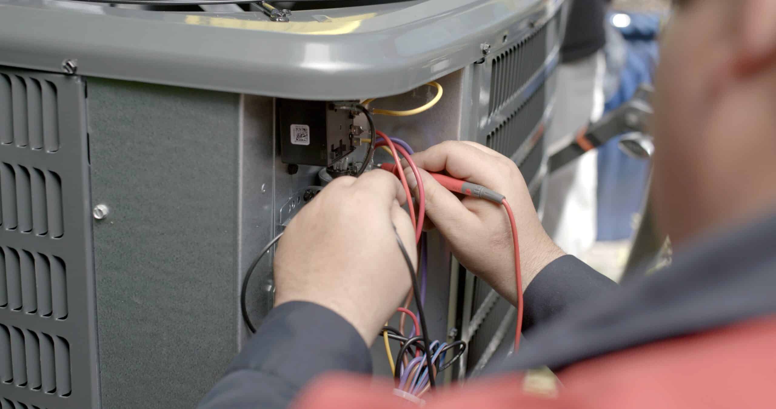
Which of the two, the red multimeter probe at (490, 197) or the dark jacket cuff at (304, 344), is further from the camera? The red multimeter probe.
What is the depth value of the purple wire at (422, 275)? Approximately 38.4 inches.
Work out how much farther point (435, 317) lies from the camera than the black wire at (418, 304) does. Approximately 5.8 inches.
